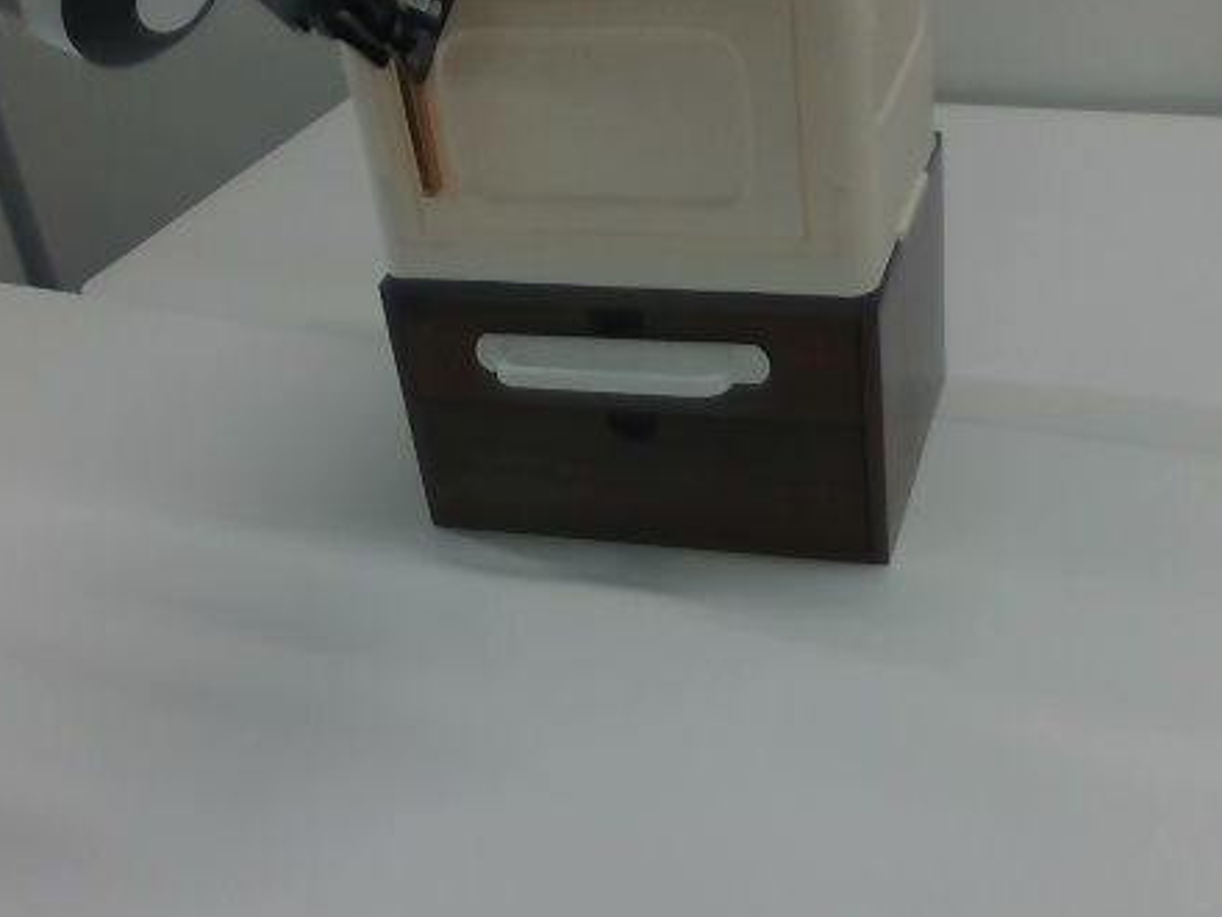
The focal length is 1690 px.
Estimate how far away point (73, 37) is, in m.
0.764
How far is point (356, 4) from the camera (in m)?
0.956
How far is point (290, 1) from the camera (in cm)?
91.6
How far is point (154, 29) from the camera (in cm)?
77.1
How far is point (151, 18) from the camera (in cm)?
76.6
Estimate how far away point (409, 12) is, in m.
0.958
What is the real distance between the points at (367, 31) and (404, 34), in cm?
3.6
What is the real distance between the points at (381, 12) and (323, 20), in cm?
4.9
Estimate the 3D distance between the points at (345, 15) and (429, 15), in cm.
4.8
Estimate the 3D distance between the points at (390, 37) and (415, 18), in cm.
3.5
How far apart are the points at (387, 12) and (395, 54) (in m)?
0.057
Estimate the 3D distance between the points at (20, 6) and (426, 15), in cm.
25.3
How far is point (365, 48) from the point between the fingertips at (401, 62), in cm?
2.9
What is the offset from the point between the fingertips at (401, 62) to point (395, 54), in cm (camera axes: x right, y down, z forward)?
0.3, 0.7, -5.1
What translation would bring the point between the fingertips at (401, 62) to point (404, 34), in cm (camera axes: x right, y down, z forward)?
0.8, -0.4, -5.5
